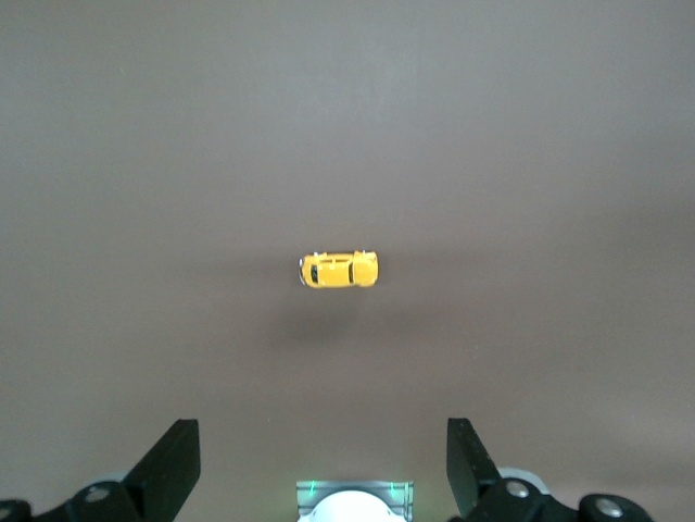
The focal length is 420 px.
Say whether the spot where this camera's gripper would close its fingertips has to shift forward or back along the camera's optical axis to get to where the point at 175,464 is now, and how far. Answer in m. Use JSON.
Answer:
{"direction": "back", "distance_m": 0.033}

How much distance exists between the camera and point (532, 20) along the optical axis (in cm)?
51.7

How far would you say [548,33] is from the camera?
52.1cm

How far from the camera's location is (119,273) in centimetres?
60.6

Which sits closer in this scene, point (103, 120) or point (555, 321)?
point (103, 120)

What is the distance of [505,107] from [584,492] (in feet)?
2.081

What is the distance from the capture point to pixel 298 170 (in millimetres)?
567

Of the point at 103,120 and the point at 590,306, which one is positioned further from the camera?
the point at 590,306

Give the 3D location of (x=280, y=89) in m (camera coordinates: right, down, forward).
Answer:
(-0.090, -0.227, 0.541)

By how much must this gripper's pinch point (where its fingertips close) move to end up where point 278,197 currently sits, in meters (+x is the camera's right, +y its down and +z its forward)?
(-0.089, -0.156, 0.413)

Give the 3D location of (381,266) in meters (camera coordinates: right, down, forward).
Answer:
(0.044, 0.002, 0.602)

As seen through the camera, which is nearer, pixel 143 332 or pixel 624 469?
pixel 143 332

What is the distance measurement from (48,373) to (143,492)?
0.683 meters

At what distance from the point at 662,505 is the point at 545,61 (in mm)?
738

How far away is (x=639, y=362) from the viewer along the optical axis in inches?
25.07

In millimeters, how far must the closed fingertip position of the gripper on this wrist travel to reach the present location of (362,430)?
545

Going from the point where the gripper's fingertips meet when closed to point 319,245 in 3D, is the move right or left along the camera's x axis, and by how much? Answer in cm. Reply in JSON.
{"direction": "left", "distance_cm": 3.3}

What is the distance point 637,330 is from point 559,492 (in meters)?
0.303

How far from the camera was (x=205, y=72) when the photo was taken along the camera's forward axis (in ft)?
1.756

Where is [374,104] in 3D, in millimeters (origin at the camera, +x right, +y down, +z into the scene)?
(30, -208, 545)

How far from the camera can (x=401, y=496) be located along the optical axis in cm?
70.4

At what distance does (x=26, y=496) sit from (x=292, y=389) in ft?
1.634

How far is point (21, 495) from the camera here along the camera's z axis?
0.705m

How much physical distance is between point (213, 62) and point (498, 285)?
0.489 m

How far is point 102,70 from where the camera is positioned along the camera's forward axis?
535 mm

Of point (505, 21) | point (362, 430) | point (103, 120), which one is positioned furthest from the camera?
point (362, 430)

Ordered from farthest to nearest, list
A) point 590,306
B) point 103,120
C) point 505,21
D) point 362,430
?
point 362,430
point 590,306
point 103,120
point 505,21
